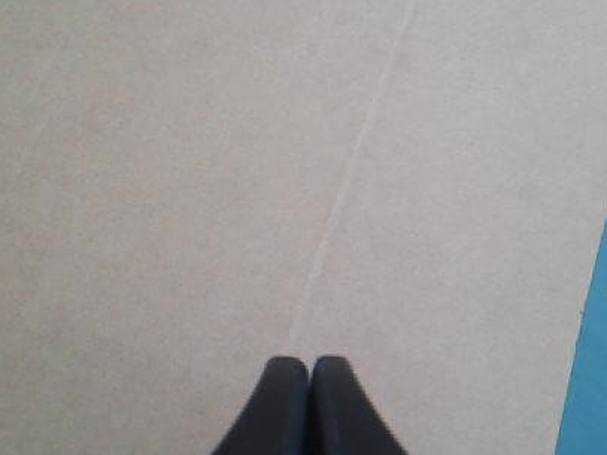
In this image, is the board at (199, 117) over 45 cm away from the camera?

no

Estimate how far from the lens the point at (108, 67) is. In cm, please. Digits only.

29.4

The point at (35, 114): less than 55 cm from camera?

yes

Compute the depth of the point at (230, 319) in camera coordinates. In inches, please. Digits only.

10.6

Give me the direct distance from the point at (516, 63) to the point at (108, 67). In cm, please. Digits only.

16.7

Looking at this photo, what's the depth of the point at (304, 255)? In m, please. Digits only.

0.279

